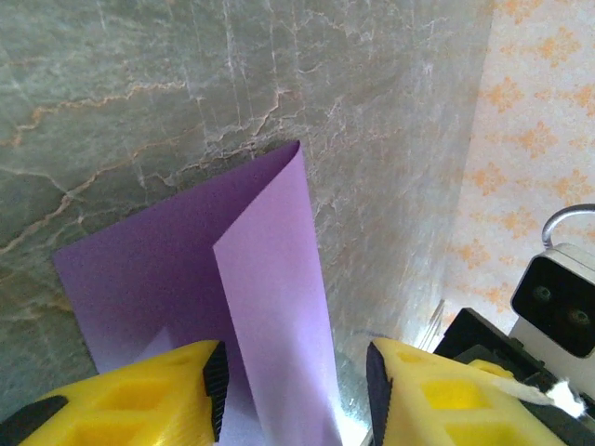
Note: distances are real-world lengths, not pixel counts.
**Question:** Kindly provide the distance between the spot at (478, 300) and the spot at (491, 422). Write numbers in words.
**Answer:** seventy-two centimetres

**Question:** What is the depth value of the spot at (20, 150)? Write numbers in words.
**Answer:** six centimetres

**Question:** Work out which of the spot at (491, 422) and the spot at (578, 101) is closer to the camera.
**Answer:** the spot at (491, 422)

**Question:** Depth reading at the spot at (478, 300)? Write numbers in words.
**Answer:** sixty-nine centimetres

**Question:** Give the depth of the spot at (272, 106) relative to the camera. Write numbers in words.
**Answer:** twelve centimetres

